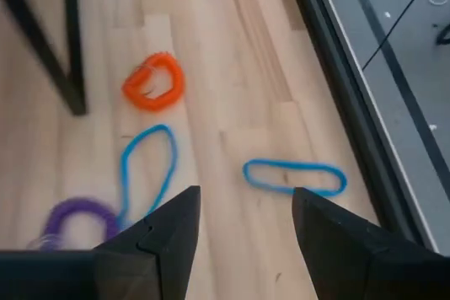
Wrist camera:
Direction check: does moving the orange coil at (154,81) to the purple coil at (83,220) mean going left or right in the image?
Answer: Left
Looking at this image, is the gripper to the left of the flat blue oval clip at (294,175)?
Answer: Yes
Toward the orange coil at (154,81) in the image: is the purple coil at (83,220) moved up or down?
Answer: Up
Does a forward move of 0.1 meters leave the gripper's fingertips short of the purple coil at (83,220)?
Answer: No
